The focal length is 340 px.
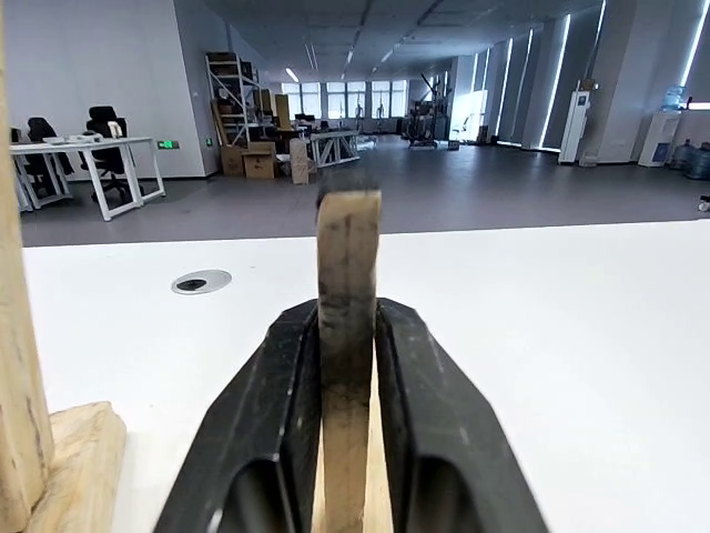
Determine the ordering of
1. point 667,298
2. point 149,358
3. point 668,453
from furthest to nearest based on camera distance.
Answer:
point 667,298, point 149,358, point 668,453

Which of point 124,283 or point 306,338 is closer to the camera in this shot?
point 306,338

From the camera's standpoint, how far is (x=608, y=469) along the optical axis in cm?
16.6

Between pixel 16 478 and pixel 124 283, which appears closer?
pixel 16 478

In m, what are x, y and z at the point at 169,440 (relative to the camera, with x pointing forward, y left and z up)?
(0.186, 0.101, -0.084)

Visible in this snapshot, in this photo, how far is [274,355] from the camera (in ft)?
0.230

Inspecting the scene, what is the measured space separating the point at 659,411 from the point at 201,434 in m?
0.253

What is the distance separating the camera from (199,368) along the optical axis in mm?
238

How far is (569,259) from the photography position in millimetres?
393

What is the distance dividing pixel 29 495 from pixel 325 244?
0.160 meters

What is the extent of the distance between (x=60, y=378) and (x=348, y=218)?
27.0cm

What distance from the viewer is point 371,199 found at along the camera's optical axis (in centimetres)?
6.9

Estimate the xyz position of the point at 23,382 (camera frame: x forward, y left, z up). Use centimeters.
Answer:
(12.7, 12.5, -3.6)

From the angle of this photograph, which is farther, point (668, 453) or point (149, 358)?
point (149, 358)

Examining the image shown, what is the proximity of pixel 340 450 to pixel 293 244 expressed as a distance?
37.9 centimetres

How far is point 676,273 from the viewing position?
0.356m

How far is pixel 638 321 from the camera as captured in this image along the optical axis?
281 mm

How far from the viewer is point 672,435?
181 mm

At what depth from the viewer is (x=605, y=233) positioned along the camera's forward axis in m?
0.464

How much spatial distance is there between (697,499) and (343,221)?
0.696ft

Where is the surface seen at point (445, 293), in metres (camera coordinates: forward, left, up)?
(0.326, -0.090, -0.007)

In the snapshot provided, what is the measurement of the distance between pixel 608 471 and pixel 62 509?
242 mm

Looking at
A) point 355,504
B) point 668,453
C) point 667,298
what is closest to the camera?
point 355,504
